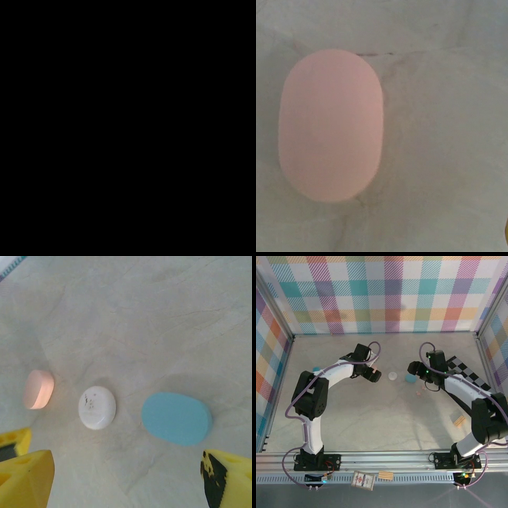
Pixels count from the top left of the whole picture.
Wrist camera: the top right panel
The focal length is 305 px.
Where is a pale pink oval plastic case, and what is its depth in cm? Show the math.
Location: (331, 123)
Edges: (328, 202), (333, 50)
Size in pixels = √((333 - 328)² + (202 - 50)²) = 152 px
Physical size ≈ 5.9 cm
Distance = focal length · physical size / size in pixels = 305 · 5.9 / 152 = 11.8 cm
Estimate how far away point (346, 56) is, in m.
0.119
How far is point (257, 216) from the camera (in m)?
0.140
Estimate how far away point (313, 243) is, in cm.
13.7
